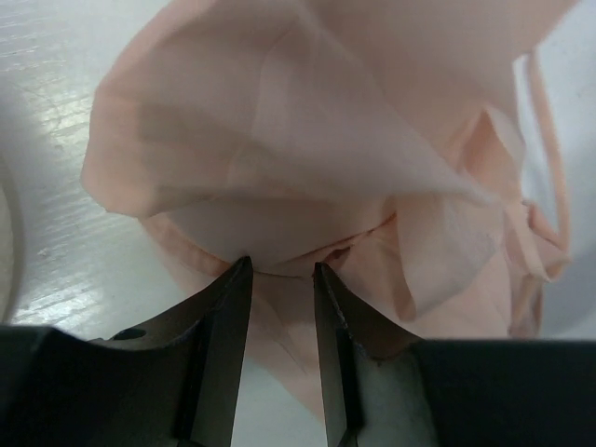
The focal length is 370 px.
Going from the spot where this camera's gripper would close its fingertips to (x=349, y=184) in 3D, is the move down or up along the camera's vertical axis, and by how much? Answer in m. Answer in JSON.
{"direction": "up", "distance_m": 0.036}

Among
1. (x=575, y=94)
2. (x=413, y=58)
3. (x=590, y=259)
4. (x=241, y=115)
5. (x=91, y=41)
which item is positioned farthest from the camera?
(x=590, y=259)

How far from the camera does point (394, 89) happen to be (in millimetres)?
171

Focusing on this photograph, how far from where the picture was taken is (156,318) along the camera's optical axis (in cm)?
8.7

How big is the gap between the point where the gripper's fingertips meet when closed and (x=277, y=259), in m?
0.01

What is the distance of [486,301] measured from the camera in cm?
20.2

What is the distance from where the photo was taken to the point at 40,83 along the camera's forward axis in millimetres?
119

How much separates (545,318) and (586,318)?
0.04 m

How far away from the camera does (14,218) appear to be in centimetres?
12.5

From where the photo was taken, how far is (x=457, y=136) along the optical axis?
18.0 cm

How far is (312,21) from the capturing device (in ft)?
0.49

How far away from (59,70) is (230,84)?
5.8 centimetres

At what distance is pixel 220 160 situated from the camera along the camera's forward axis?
0.482 ft

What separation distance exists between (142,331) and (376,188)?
0.405 ft

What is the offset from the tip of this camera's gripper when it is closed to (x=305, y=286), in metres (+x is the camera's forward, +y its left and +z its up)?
(0.023, -0.010, -0.011)

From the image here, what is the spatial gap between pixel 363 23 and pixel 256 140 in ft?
0.23

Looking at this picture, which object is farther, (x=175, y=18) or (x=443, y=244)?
(x=443, y=244)

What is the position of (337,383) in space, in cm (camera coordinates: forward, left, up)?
(7.1, -0.8, -3.1)

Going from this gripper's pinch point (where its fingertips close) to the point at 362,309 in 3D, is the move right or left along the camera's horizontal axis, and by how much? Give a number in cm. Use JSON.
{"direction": "right", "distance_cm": 2.3}

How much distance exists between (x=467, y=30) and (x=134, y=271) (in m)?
0.18

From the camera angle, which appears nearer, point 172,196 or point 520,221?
point 172,196

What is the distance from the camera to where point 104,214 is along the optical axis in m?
0.14

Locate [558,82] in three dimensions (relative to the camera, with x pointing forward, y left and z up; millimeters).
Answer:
(187, -136, 74)

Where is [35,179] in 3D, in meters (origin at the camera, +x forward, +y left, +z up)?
(0.125, 0.090, 0.016)

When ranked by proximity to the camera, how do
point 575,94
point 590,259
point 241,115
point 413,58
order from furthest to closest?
point 590,259 > point 575,94 > point 413,58 > point 241,115
